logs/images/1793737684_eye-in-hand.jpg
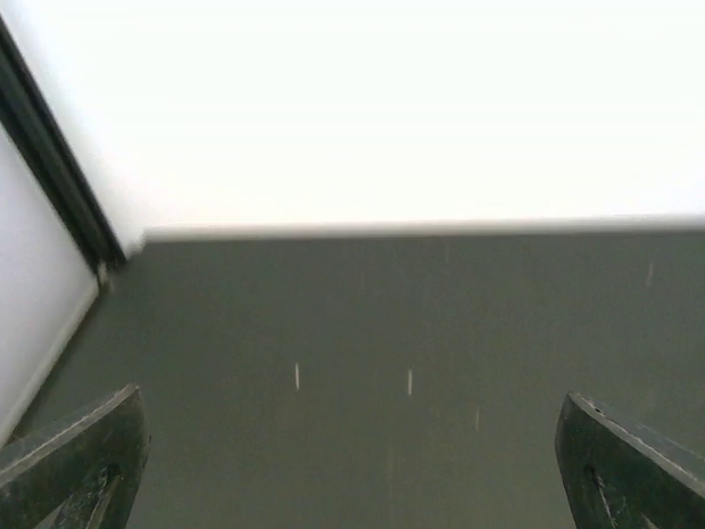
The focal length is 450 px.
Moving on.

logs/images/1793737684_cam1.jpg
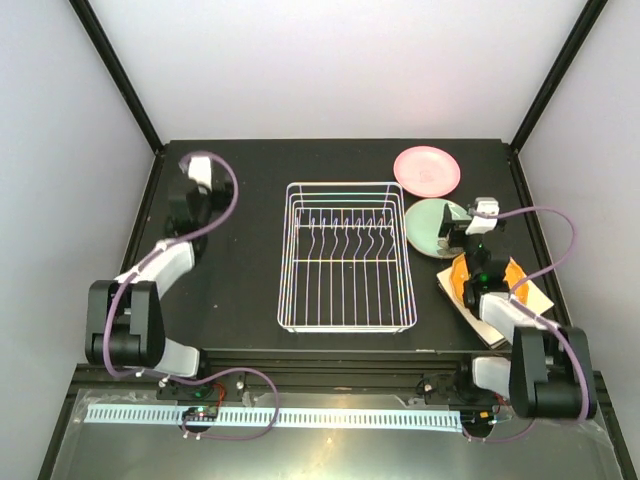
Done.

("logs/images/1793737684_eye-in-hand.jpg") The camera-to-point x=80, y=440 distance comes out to 72 mm.
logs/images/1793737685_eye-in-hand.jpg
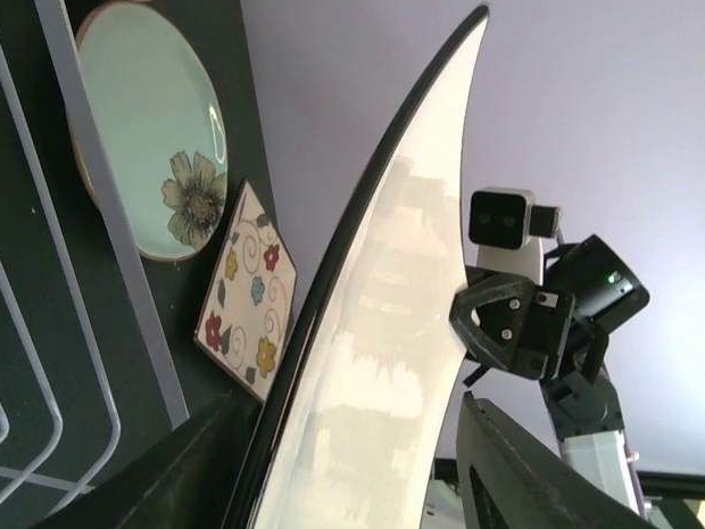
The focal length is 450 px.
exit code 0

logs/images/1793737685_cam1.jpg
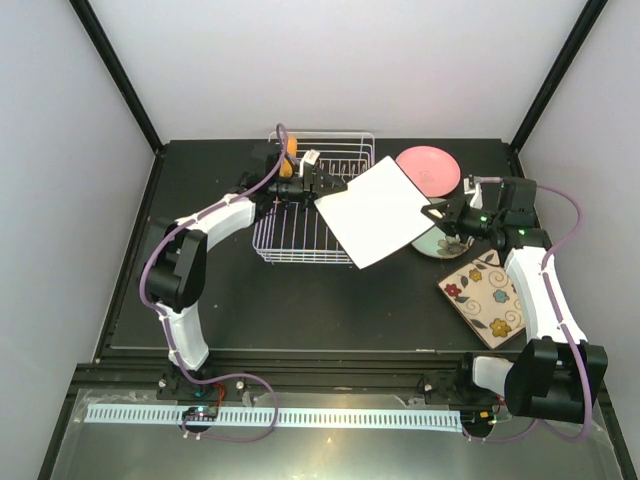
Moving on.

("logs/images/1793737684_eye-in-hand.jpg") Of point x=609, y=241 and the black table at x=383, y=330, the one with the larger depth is point x=609, y=241.
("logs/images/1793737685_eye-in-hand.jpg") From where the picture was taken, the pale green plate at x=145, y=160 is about 352 mm away.
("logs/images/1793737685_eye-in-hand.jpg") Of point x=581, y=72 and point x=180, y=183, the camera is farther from point x=581, y=72.
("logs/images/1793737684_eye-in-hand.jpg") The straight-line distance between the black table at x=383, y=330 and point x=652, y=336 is 201 mm.
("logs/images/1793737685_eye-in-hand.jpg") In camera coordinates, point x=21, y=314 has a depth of 254 mm.
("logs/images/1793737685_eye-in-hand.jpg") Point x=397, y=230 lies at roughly 164 mm from the camera.
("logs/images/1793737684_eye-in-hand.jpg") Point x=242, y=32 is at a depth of 356 mm.
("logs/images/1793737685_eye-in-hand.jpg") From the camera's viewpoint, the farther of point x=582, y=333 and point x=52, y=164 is point x=582, y=333.
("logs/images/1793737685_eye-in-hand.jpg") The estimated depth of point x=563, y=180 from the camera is 622 mm.
